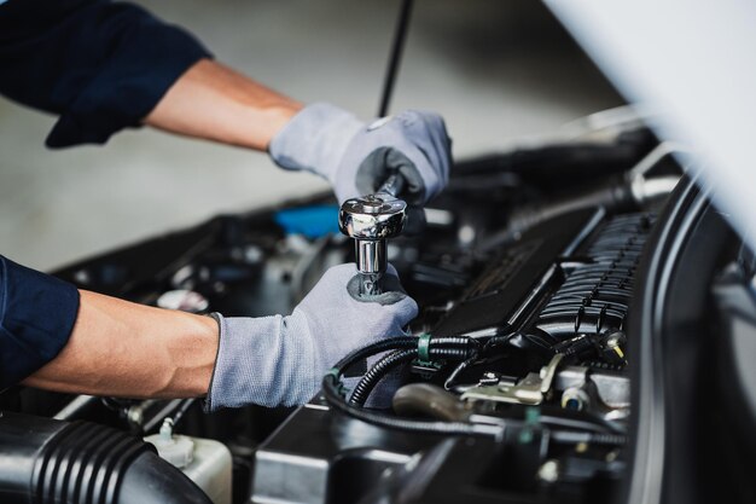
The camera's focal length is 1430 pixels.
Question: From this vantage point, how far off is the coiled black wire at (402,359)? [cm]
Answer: around 115.8 cm

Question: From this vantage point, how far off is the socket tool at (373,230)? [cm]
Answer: around 120.5 cm

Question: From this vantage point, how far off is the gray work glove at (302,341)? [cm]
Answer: around 126.2 cm

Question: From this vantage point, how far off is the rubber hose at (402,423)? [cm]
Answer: around 103.5 cm

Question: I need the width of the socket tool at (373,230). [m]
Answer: around 0.052 m

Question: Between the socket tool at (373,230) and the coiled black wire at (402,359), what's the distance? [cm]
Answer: around 11.8 cm

